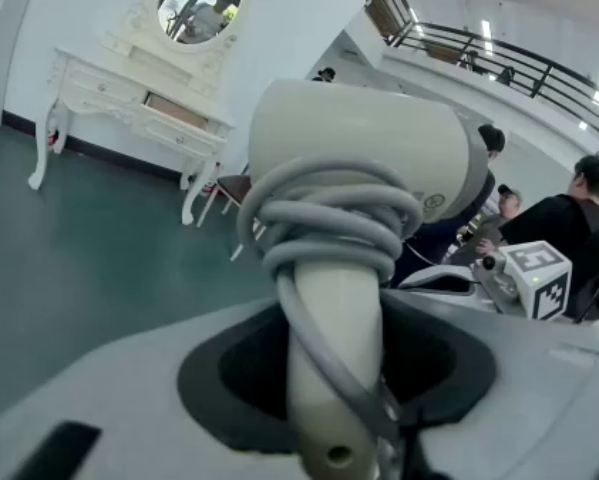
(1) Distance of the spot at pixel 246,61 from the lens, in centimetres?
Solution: In camera coordinates, the spot at pixel 246,61 has a depth of 114.4 centimetres.
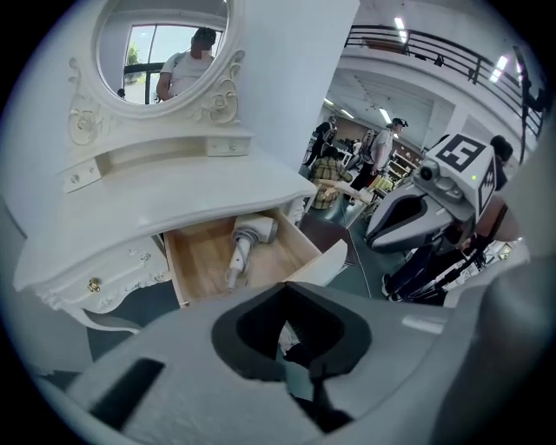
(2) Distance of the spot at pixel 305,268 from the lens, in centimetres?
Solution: In camera coordinates, the spot at pixel 305,268 has a depth of 26.0 centimetres.
